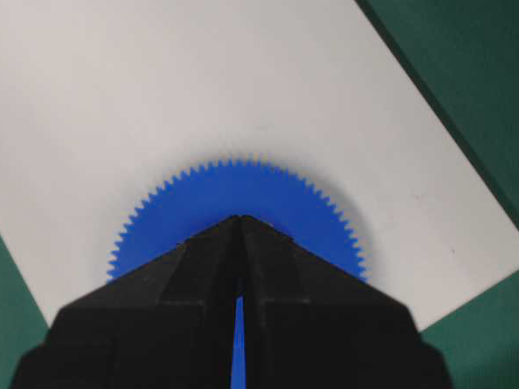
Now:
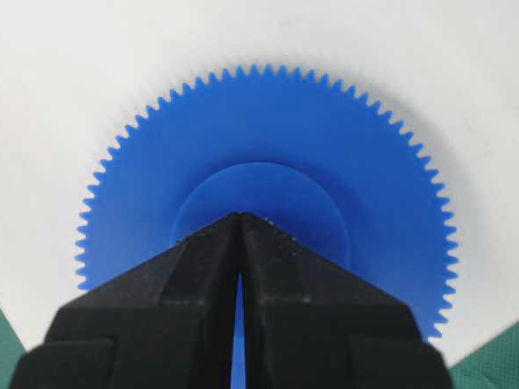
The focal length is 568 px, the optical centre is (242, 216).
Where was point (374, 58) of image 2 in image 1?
[318, 157]
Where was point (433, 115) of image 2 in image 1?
[356, 197]
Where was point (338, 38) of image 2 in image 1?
[295, 142]
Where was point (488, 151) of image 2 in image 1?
[392, 223]
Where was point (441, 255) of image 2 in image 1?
hidden
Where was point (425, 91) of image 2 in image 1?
[352, 180]
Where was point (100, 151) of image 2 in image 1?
[126, 206]
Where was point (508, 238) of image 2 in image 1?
[404, 283]
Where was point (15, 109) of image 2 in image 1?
[69, 174]
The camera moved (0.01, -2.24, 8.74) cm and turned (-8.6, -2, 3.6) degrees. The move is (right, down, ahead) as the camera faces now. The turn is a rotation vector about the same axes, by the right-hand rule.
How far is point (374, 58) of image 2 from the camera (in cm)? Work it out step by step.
In image 1: (318, 157)
Lens distortion: small
With the camera's turn undone = (318, 157) rotated by (8.6, 2, -3.6) degrees = (334, 63)
Shift in x = 334 − 374 = -40 px
Pixels from centre = 334 − 242 = 92 px
Depth = (focal length × move right − pixels from centre × move ahead) ÷ shift = (568 × 0.01 − 92 × 8.74) ÷ (-40) = (5.68 − 804.08) ÷ (-40) = -798.4 ÷ (-40) = 20.0 cm
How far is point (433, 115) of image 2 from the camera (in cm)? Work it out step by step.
In image 1: (356, 197)
Lens distortion: small
With the camera's turn undone = (356, 197) rotated by (8.6, 2, -3.6) degrees = (375, 102)
Shift in x = 375 − 433 = -58 px
Pixels from centre = 375 − 242 = 133 px
Depth = (focal length × move right − pixels from centre × move ahead) ÷ shift = (568 × 0.01 − 133 × 8.74) ÷ (-58) = (5.68 − 1162.42) ÷ (-58) = -1156.74 ÷ (-58) = 19.9 cm
